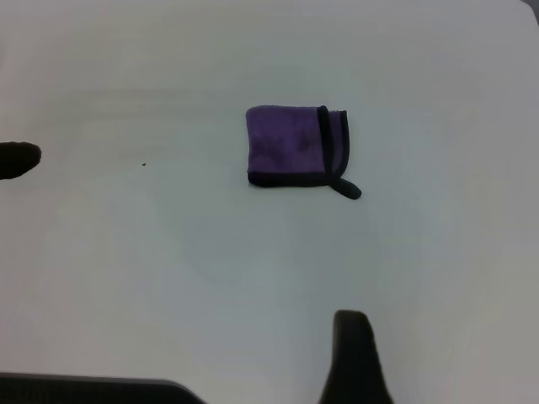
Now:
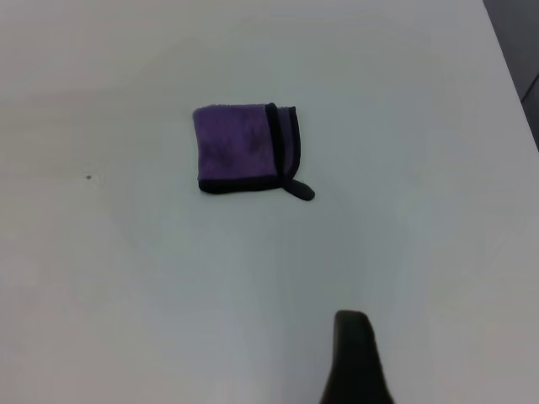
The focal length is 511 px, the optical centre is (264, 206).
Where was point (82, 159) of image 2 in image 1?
[139, 148]
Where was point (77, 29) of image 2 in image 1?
[142, 34]
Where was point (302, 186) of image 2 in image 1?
[349, 185]
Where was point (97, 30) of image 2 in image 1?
[161, 35]
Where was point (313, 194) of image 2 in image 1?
[360, 193]
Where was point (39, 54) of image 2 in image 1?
[106, 53]
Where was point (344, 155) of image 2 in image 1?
[393, 159]
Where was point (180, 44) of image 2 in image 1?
[238, 50]
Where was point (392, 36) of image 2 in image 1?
[445, 52]
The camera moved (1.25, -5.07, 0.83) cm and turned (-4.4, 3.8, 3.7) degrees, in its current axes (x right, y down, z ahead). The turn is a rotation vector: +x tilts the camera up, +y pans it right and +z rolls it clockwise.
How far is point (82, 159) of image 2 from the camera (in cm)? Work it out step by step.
In image 1: (139, 148)
Lens distortion: small
Without the rotation = (139, 148) rotated by (4.4, -3.8, -3.7) degrees = (96, 116)
Disparity in y = 116 - 159 = -43 px
Pixels from centre = 116 - 206 = -90 px
Depth = (focal length * move down - pixels from centre * move ahead) / disparity = (511 * (-5.07) - (-90) * 0.83) / (-43) = (-2590.77 - (-74.7)) / (-43) = -2516.07 / (-43) = 58.5 cm
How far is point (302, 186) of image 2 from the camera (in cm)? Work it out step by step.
In image 1: (349, 185)
Lens distortion: small
Without the rotation = (349, 185) rotated by (4.4, -3.8, -3.7) degrees = (312, 142)
Disparity in y = 142 - 186 = -44 px
Pixels from centre = 142 - 206 = -64 px
Depth = (focal length * move down - pixels from centre * move ahead) / disparity = (511 * (-5.07) - (-64) * 0.83) / (-44) = (-2590.77 - (-53.12)) / (-44) = -2537.65 / (-44) = 57.7 cm
